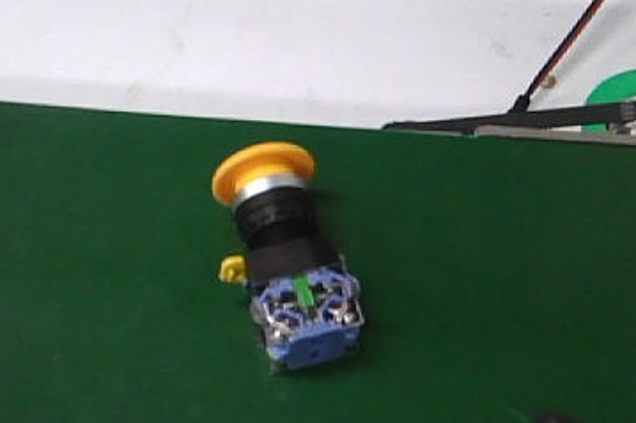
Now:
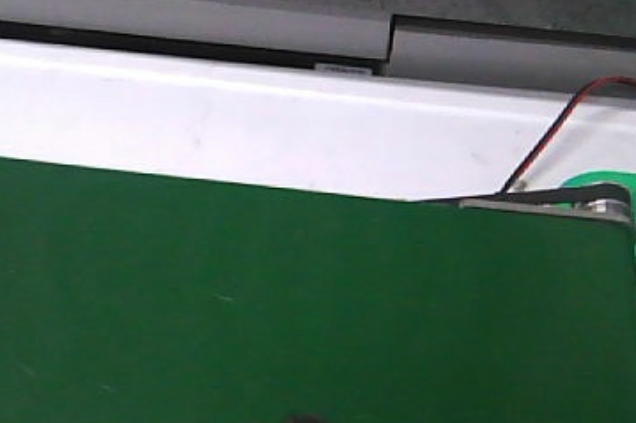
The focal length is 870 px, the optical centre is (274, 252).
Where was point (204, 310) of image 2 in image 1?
[181, 278]
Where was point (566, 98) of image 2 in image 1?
out of view
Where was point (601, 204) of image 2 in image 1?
out of view
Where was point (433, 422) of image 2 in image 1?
[440, 407]
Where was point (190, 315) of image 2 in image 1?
[165, 285]
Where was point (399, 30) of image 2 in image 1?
out of view
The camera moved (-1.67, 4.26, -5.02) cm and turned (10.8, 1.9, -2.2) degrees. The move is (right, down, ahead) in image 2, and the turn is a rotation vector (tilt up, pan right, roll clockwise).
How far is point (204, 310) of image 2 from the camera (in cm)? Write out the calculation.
Same point in image 1: (181, 278)
Lens distortion: small
Corrected for the turn = (181, 278) rotated by (-10.8, -1.9, 2.2) degrees = (145, 441)
Parallax in y = 441 - 310 = 131 px
Pixels from centre = 441 - 252 = 189 px
Depth = (focal length × move down - pixels from centre × move ahead) / parallax = (870 × 4.26 - 189 × (-5.02)) / 131 = (3706.2 - (-948.78)) / 131 = 4654.98 / 131 = 35.5 cm
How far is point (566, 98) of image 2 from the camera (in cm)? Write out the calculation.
Same point in image 1: out of view, so can't triangulate
Estimated depth ≈ 56.2 cm
